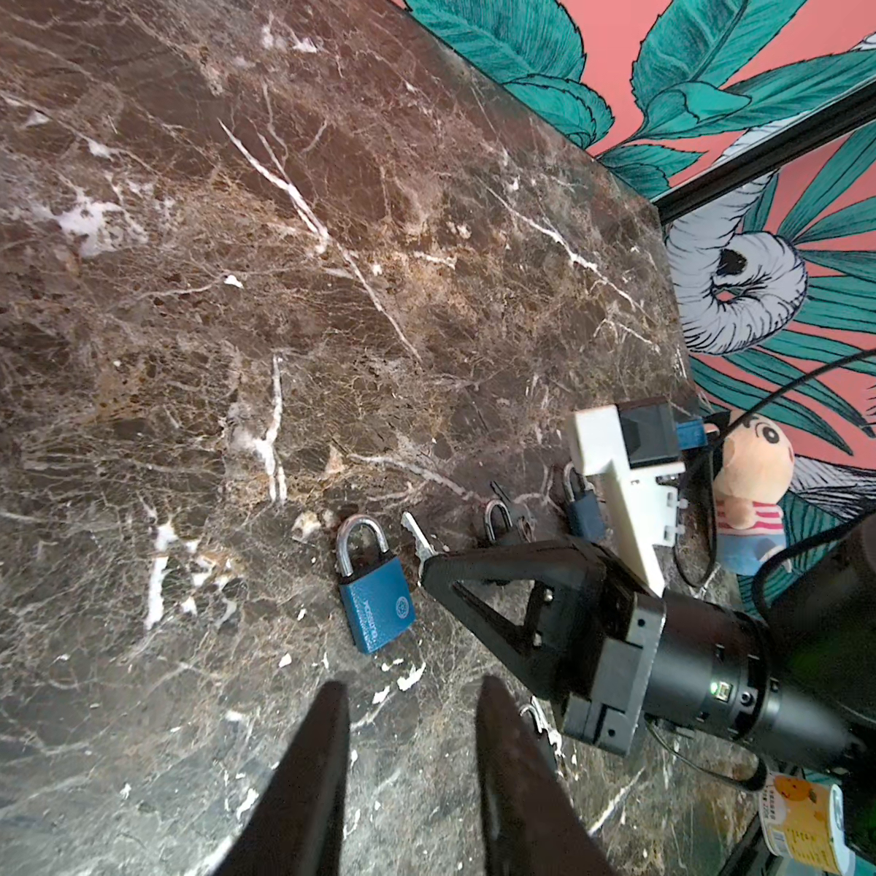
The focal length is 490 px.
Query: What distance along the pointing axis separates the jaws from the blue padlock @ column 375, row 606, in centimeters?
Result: 12.5 cm
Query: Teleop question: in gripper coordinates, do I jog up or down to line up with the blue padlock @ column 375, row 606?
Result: Down
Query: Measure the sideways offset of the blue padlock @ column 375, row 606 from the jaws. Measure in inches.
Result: Left: 0.5 in
